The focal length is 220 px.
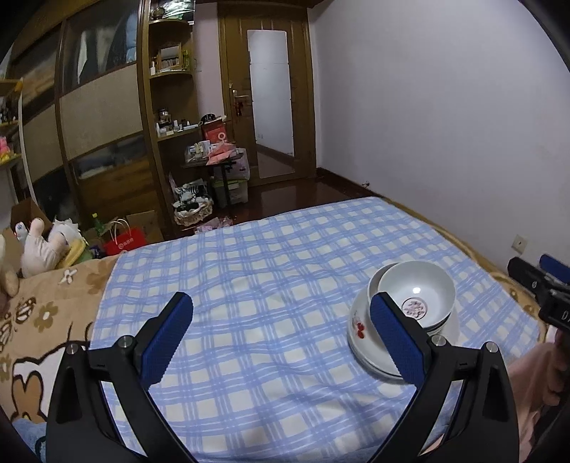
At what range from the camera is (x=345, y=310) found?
338 mm

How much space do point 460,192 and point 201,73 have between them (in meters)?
2.157

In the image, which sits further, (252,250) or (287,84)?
(287,84)

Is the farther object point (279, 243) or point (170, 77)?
point (170, 77)

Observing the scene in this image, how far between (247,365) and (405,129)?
1552mm

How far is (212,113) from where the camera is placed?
1674 mm

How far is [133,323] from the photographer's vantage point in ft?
1.033

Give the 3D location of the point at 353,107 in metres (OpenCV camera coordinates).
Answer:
(0.605, -1.058, 1.581)

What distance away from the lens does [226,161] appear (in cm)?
135.0

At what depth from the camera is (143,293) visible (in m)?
0.399

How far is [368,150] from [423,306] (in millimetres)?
1629

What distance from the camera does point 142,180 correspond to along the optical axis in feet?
4.061

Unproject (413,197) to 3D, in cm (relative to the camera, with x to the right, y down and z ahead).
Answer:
(90.9, -24.1, 131.2)

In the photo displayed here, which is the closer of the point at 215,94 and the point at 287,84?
the point at 215,94

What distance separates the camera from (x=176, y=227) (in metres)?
1.377

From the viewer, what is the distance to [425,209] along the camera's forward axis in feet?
4.065

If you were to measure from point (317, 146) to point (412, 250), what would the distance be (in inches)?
81.25
